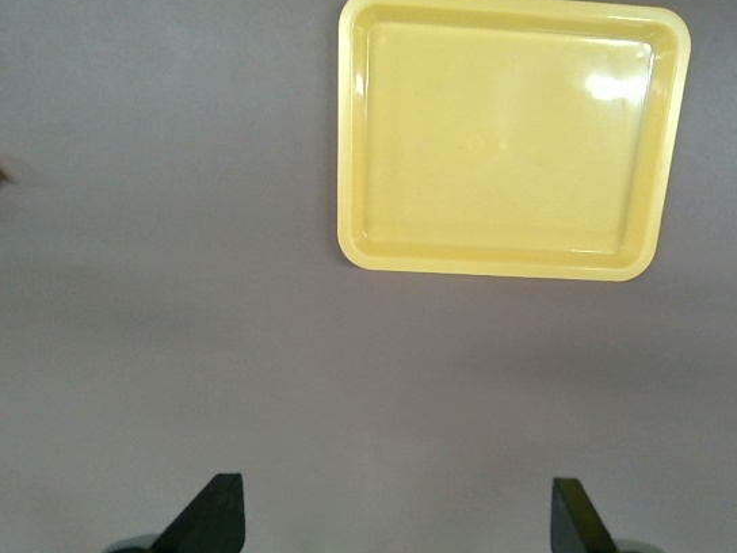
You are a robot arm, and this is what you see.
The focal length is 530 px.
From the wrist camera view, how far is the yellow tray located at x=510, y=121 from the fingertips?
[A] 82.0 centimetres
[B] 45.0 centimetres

B

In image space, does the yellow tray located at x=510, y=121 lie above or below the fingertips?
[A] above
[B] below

A

